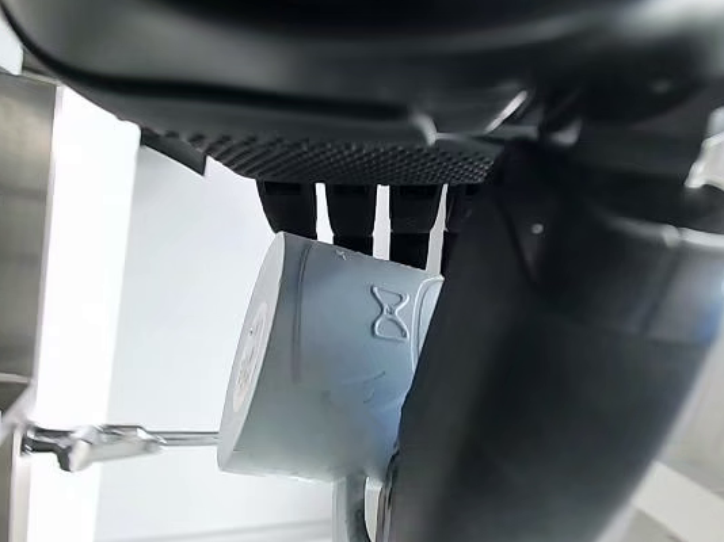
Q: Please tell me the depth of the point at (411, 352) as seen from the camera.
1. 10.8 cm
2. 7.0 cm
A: 1. 10.8 cm
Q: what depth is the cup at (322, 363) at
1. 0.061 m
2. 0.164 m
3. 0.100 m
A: 3. 0.100 m
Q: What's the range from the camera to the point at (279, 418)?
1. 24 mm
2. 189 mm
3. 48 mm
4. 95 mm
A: 4. 95 mm
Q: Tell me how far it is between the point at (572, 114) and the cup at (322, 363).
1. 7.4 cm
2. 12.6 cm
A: 1. 7.4 cm
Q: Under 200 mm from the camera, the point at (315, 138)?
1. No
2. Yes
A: 2. Yes
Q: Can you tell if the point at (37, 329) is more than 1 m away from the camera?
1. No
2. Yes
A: 1. No
